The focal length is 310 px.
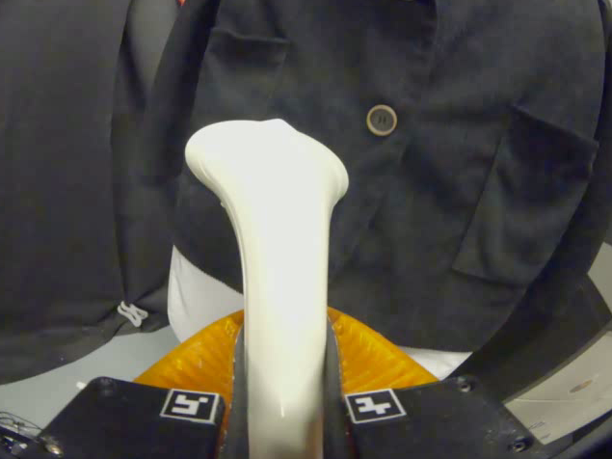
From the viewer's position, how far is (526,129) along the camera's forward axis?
0.194 metres

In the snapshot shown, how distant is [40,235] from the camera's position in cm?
69.0

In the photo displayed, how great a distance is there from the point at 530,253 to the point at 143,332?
1.445 m

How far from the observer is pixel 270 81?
22.6cm

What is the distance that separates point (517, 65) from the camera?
0.175m

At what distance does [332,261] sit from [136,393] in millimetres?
214

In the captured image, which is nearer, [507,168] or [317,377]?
[317,377]

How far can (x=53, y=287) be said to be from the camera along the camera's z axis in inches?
32.18

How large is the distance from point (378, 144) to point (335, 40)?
0.332ft

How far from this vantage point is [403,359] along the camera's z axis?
0.331 feet

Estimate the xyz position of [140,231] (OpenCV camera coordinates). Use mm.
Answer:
(-622, 29, 1057)

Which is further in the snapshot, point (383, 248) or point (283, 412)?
point (383, 248)

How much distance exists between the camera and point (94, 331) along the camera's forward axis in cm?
104.4

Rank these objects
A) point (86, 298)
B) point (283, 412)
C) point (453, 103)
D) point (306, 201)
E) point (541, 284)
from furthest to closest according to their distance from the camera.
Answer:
point (86, 298), point (541, 284), point (453, 103), point (306, 201), point (283, 412)

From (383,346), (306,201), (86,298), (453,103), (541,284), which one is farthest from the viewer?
(86,298)

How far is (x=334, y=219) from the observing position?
251 mm

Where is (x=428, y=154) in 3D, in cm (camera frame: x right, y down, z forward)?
(9.6, -6.4, 22.2)

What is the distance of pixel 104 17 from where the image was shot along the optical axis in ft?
1.485

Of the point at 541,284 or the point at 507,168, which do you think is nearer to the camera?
the point at 507,168

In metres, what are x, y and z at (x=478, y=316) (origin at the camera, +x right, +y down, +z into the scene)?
(0.167, 0.104, 0.258)

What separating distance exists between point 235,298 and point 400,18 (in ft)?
1.091

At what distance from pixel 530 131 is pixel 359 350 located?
0.232 metres

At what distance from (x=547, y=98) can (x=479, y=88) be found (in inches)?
2.87
